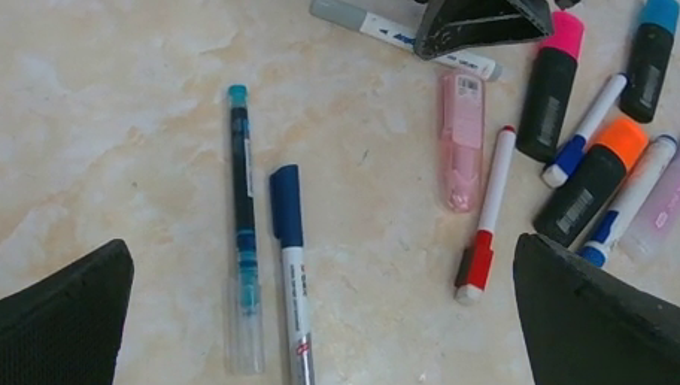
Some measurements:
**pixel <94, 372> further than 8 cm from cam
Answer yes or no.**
yes

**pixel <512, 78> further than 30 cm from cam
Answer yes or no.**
yes

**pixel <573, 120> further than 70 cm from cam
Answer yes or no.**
no

